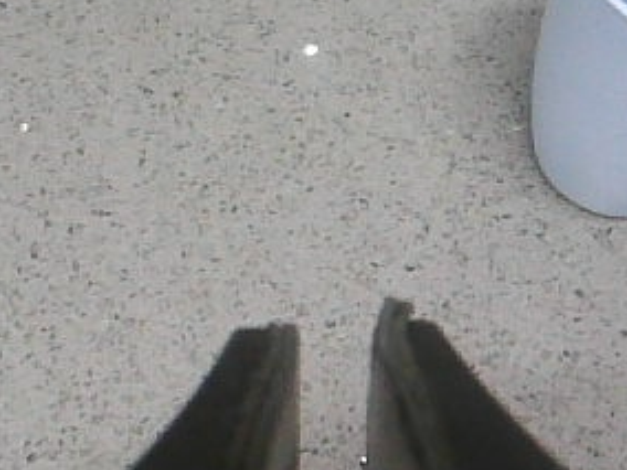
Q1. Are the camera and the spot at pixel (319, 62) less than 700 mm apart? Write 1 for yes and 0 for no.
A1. 1

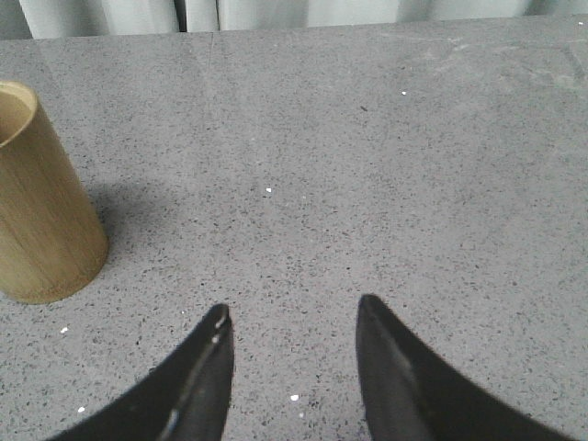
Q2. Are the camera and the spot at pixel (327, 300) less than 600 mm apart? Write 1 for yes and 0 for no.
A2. 1

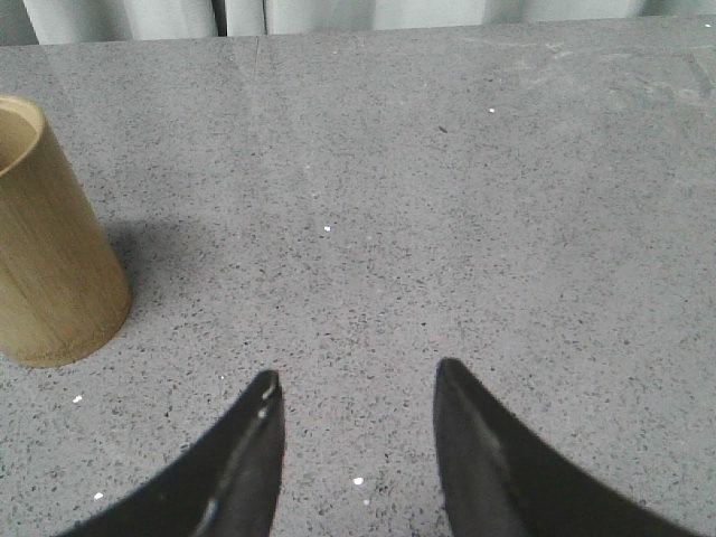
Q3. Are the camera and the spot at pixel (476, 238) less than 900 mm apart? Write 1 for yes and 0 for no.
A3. 1

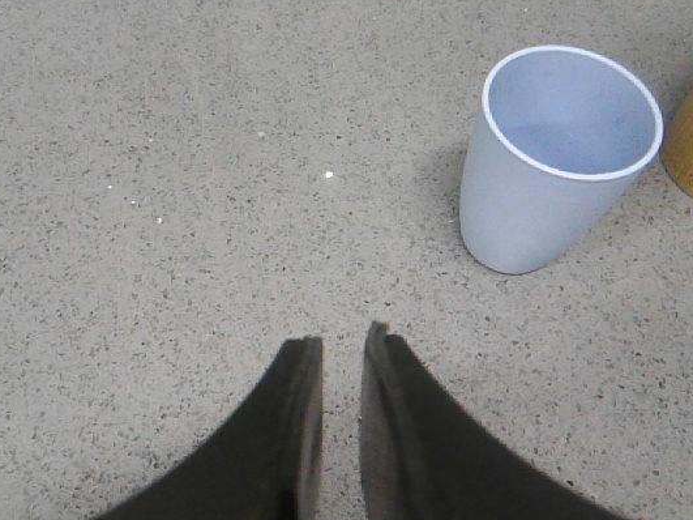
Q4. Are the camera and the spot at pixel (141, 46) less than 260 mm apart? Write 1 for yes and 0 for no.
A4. 0

